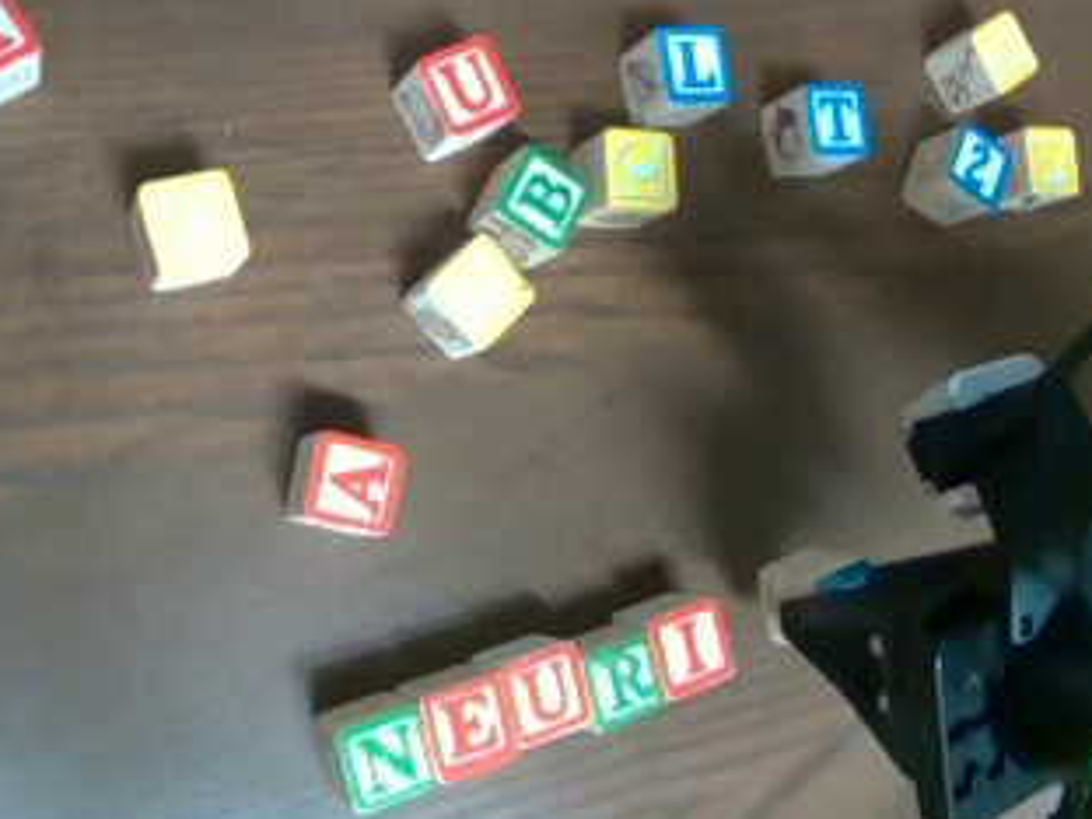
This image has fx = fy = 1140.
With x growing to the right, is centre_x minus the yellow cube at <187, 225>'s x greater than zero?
Yes
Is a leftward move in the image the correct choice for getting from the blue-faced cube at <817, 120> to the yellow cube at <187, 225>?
Yes
